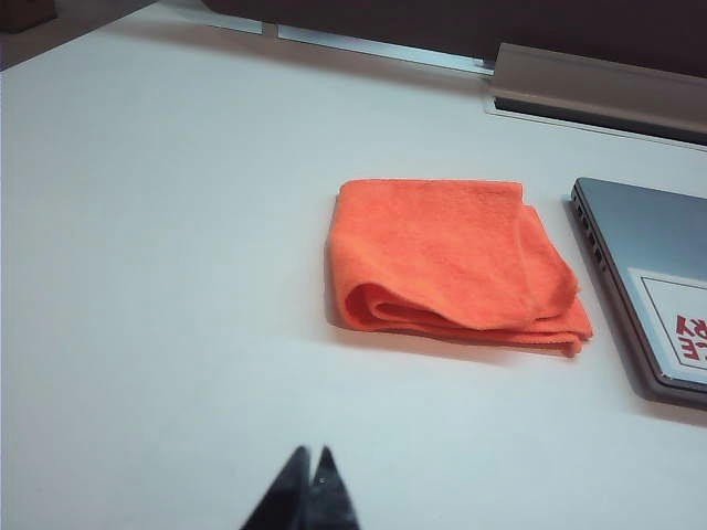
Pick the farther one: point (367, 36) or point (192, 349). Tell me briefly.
Measured from the camera, the farther of point (367, 36) and point (192, 349) is point (367, 36).
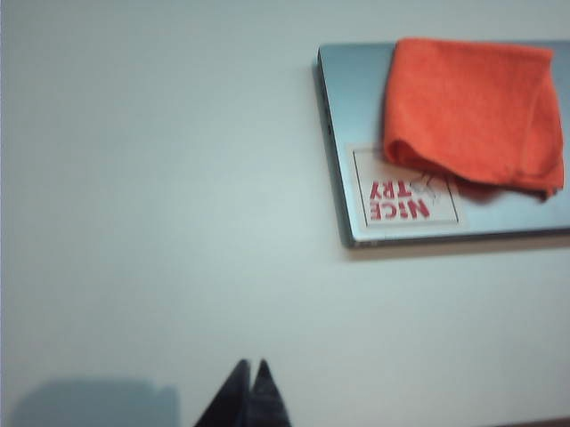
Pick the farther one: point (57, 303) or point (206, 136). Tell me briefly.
Measured from the camera, the farther of point (57, 303) and point (206, 136) is point (206, 136).
